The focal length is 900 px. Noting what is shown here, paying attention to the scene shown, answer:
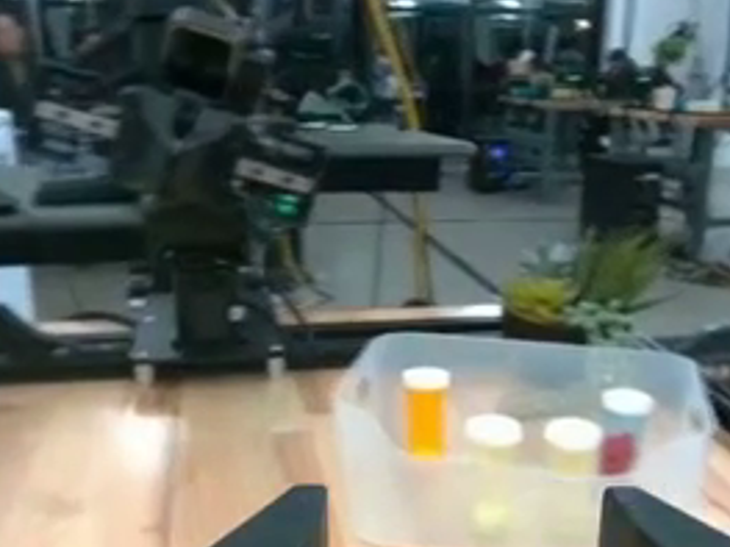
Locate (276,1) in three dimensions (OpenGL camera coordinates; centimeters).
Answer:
(-13.0, 40.0, -139.4)

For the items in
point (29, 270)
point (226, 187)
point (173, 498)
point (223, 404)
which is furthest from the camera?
point (29, 270)

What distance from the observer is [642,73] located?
523.5cm

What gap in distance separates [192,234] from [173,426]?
0.15m

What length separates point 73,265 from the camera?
1142 mm

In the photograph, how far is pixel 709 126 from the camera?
495.2 cm

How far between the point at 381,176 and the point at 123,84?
25.07 inches

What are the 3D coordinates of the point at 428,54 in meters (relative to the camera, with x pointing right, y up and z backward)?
(0.388, 1.300, -5.581)

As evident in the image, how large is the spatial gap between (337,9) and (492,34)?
4260mm

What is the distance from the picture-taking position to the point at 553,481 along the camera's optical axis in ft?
1.45

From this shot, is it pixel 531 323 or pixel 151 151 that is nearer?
pixel 151 151

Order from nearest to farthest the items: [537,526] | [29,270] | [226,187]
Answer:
[537,526], [226,187], [29,270]

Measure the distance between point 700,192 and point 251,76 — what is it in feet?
15.75

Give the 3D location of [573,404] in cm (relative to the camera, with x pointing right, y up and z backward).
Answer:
(13.3, -8.3, -56.9)

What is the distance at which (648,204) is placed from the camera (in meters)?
5.03

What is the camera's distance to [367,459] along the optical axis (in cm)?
46.9

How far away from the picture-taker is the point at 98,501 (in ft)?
1.74

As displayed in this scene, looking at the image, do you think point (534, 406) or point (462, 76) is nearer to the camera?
point (534, 406)

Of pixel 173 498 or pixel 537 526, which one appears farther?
pixel 173 498

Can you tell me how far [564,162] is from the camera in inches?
227.00

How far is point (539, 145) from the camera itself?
574.9 centimetres

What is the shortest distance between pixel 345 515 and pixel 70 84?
30.5 centimetres

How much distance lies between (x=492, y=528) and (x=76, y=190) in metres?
0.91
